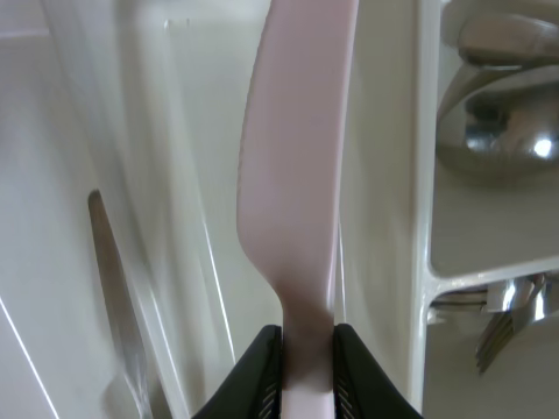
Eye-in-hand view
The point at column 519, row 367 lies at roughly 18.4 cm from the camera.
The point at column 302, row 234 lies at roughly 8.6 cm from the camera.
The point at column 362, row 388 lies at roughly 6.1 cm from the camera.
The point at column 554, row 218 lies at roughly 13.6 cm from the camera.
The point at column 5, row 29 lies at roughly 12.1 cm from the camera.
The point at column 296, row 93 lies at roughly 8.1 cm from the camera.
